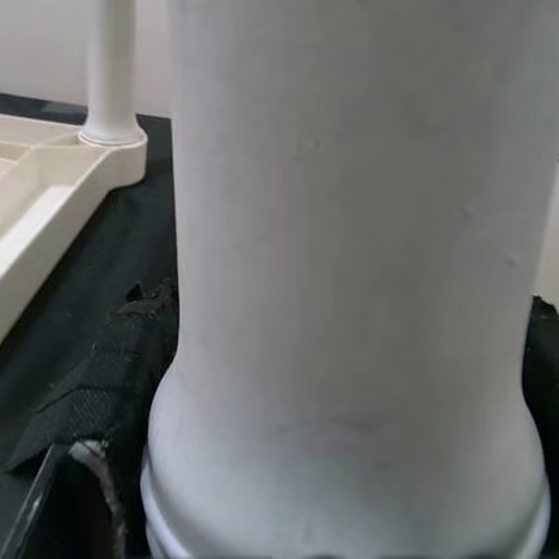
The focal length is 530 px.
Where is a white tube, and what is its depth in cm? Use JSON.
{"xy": [373, 85], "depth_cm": 4.8}
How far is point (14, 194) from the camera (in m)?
0.38
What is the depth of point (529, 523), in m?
0.06
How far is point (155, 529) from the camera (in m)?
0.06
